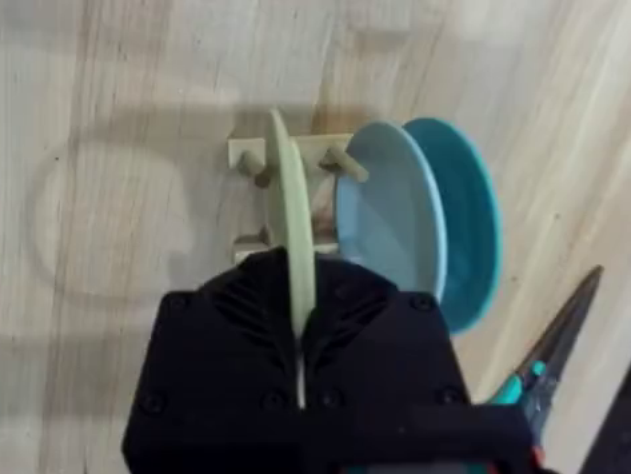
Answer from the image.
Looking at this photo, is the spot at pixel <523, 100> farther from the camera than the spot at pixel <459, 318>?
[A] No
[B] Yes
[B]
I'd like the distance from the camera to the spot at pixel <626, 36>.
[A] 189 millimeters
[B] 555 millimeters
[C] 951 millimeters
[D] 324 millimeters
[D]
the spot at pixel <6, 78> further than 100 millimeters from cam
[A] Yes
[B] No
[A]
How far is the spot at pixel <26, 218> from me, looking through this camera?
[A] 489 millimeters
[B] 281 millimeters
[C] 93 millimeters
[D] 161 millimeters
[B]
